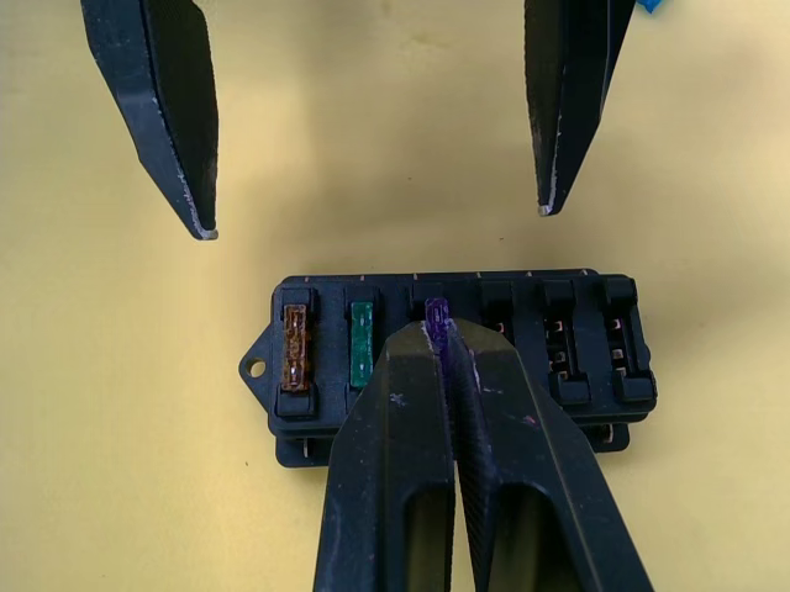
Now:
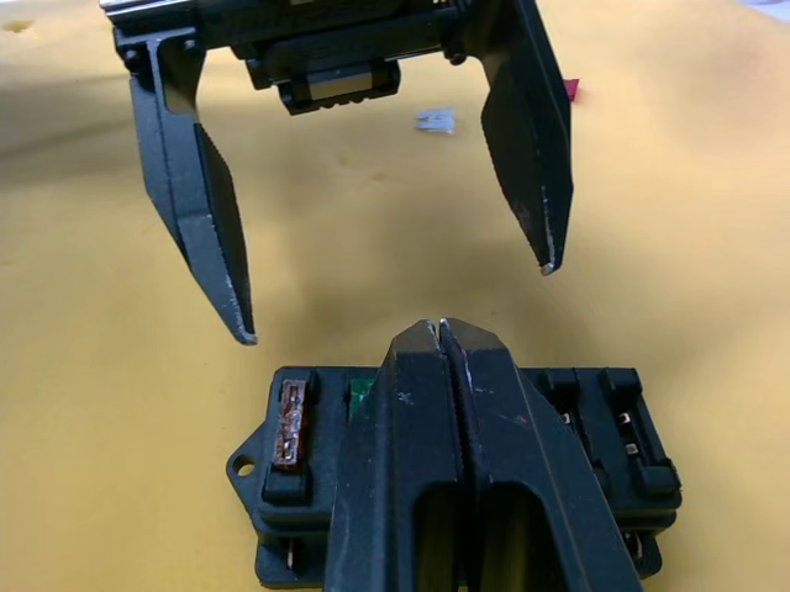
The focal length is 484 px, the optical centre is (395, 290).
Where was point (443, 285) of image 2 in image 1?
[464, 189]
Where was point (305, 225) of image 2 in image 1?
[330, 89]
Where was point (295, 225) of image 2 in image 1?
[319, 87]
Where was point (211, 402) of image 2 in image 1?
[209, 278]
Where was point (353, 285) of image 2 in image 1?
[368, 173]
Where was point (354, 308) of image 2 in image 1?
[364, 200]
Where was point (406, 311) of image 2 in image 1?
[417, 213]
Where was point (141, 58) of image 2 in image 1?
out of view
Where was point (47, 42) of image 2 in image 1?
out of view
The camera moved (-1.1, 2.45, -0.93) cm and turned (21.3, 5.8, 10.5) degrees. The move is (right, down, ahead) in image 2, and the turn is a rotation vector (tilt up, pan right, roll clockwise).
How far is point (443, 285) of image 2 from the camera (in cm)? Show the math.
In image 1: (464, 189)
Lens distortion: small
Corrected for the turn = (464, 189) rotated by (-21.3, -5.8, -10.5) degrees = (411, 364)
Shift in y = 364 − 285 = 79 px
Pixels from centre = 364 − 290 = 74 px
Depth = (focal length × move down − pixels from centre × move ahead) ÷ shift = (484 × 2.45 − 74 × (-0.93)) ÷ 79 = (1185.8 − (-68.82)) ÷ 79 = 1254.62 ÷ 79 = 15.9 cm
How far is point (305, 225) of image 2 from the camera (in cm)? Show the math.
In image 1: (330, 89)
Lens distortion: small
Corrected for the turn = (330, 89) rotated by (-21.3, -5.8, -10.5) degrees = (268, 295)
Shift in y = 295 − 225 = 70 px
Pixels from centre = 295 − 290 = 5 px
Depth = (focal length × move down − pixels from centre × move ahead) ÷ shift = (484 × 2.45 − 5 × (-0.93)) ÷ 70 = (1185.8 − (-4.65)) ÷ 70 = 1190.45 ÷ 70 = 17.0 cm
